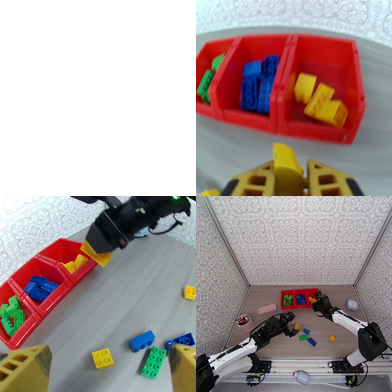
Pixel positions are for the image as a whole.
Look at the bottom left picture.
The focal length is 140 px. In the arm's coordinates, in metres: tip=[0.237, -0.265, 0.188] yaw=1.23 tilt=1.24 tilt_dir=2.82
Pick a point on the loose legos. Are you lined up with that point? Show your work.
Loose legos: at (142, 341)
Going straight down, the gripper lands at: (114, 378)
Offset right in the image: about 0.054 m
Offset up in the image: about 0.065 m
Image right, in the arm's axes = (cos(yaw), sin(yaw)) = (cos(1.23), sin(1.23)) = (0.334, 0.942)
Image up, in the arm's axes = (-sin(yaw), cos(yaw)) = (-0.942, 0.334)
Move = offset right * image right + offset up * image up = 0.054 * (0.334, 0.942) + 0.065 * (-0.942, 0.334) = (-0.043, 0.073) m
New position = tip + move = (0.237, -0.265) + (-0.043, 0.073) = (0.194, -0.192) m
Distance to move = sqrt((-0.043)^2 + 0.073^2) = 0.085 m
Lined up (within 0.02 m)? 0.085 >= 0.02, so no
